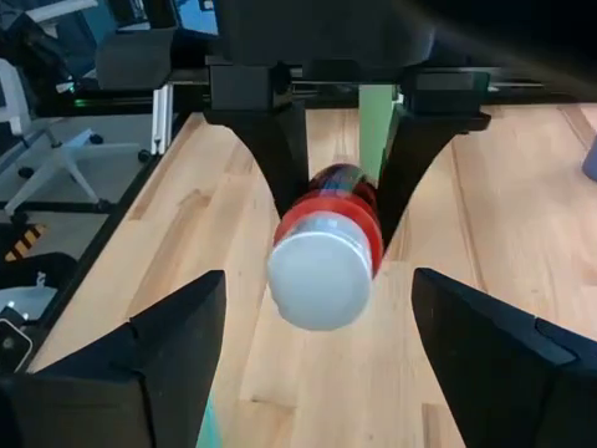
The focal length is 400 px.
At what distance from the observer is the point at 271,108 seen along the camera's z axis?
0.14 meters

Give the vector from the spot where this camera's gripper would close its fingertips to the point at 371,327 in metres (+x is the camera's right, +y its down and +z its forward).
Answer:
(0.050, 0.067, 0.220)

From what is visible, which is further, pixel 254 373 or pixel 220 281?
pixel 254 373

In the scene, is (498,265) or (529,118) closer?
(498,265)

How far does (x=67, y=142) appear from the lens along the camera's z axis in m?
1.91

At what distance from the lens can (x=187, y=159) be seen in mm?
535

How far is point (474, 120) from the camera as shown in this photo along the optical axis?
129 millimetres

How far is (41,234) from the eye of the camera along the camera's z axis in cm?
173.7

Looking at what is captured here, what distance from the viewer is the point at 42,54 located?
619 millimetres

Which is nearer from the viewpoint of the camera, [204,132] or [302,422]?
[302,422]

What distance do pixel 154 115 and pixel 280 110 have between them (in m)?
0.47

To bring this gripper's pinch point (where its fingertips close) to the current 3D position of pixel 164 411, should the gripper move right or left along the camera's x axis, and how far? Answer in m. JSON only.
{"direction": "left", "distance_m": 0.031}

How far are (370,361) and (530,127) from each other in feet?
1.23

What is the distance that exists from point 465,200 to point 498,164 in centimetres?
7.5

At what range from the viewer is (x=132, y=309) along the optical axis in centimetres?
36.7

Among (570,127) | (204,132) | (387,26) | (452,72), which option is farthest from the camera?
(204,132)

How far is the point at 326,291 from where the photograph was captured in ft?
0.33

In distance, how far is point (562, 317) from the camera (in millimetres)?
317

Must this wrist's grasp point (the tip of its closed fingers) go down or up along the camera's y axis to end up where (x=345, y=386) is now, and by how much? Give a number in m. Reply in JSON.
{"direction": "down", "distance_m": 0.101}

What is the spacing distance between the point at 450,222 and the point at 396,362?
163mm

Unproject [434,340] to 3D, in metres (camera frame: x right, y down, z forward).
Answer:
(0.032, 0.027, 0.095)

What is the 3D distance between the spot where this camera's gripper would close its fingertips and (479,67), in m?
0.09

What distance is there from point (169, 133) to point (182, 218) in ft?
0.58

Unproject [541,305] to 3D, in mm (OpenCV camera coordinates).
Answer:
(195, 65, 327)

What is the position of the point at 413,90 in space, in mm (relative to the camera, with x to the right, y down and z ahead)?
(39, -46, 138)

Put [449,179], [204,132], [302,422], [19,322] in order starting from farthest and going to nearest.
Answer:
[204,132]
[449,179]
[19,322]
[302,422]

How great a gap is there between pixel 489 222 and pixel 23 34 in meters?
0.69
